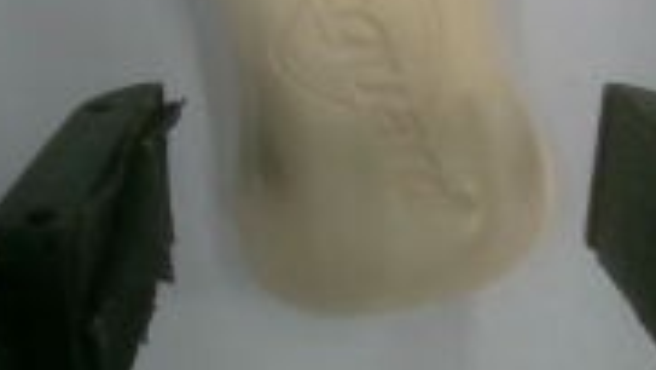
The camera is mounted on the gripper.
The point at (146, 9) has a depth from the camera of 13.8cm.
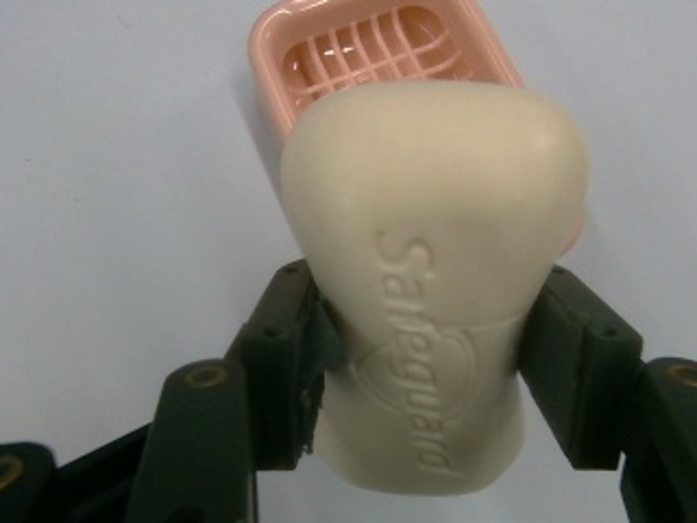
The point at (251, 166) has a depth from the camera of 18.5cm.
